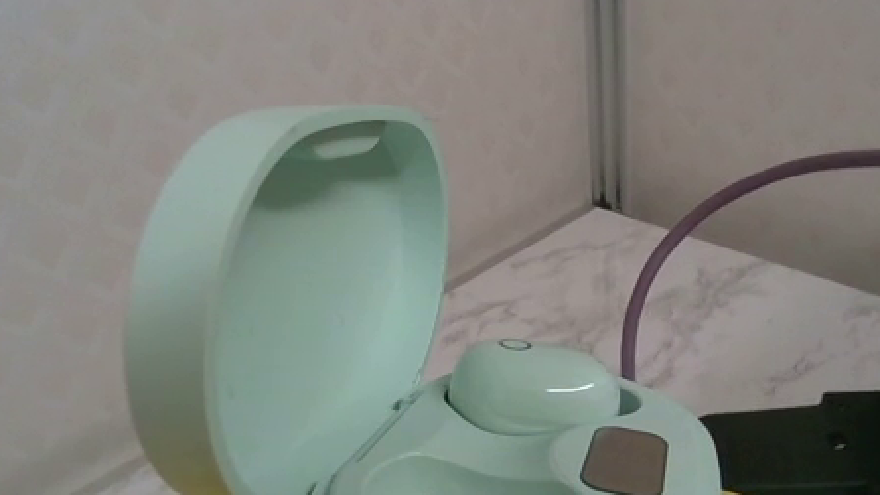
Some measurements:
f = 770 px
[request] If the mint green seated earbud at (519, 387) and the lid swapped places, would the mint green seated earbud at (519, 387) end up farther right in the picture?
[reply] No.
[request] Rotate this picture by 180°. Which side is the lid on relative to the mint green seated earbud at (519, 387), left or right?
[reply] Right.
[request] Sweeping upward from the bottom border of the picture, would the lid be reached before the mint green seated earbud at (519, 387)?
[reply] No.
